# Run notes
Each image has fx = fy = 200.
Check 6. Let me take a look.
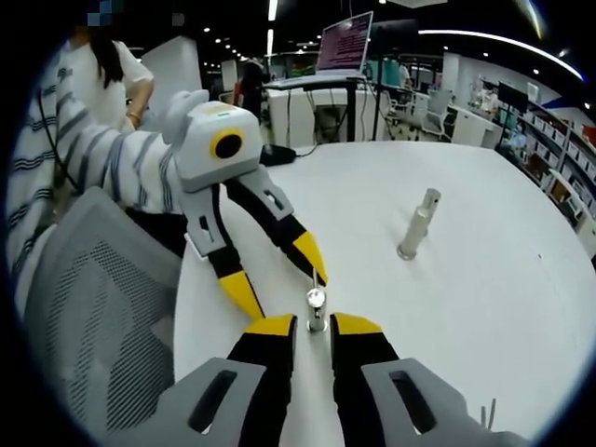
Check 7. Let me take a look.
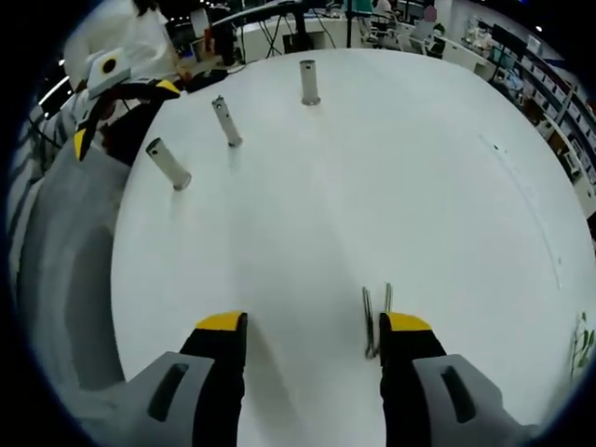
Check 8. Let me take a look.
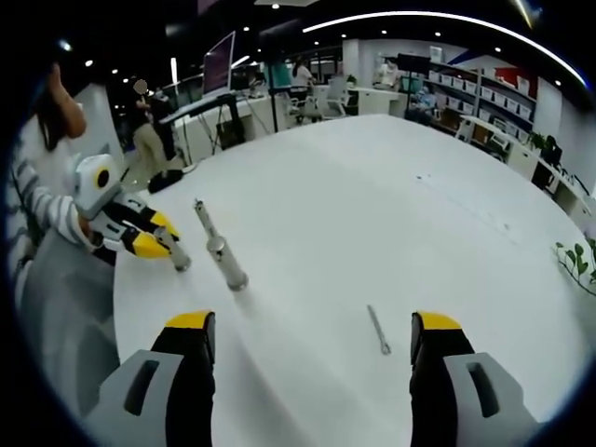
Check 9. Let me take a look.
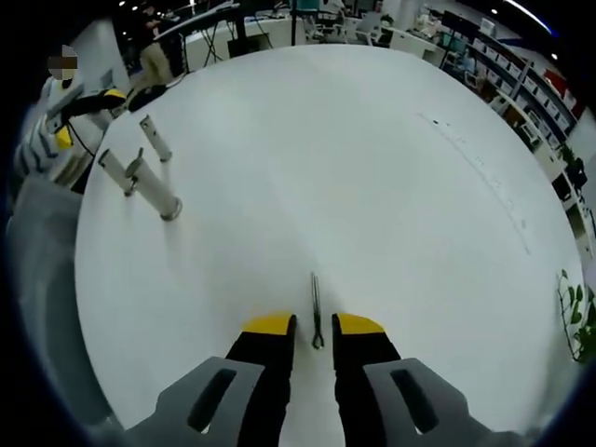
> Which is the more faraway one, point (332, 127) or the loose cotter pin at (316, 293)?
Point (332, 127), it's more distant.
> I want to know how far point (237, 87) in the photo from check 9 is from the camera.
I'd estimate 26.0 cm.
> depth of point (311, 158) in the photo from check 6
It's roughly 41.1 cm from the lens.
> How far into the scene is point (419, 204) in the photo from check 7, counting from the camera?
It's roughly 15.6 cm from the lens.
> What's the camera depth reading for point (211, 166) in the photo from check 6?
The camera is 13.5 cm from point (211, 166) in the photo from check 6.
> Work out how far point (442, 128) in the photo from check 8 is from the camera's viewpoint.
It's about 321.9 cm away.
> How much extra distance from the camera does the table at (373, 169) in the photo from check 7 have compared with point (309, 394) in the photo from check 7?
Estimated 7.5 cm.
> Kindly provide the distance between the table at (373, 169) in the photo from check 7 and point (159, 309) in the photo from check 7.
About 24.1 cm.
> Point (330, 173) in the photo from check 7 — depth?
Estimated at 17.6 cm.
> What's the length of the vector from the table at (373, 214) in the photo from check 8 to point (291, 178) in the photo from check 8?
The distance is about 17.4 cm.
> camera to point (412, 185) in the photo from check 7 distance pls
I'd estimate 16.5 cm.
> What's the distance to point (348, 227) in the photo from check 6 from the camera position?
Roughly 25.3 cm.
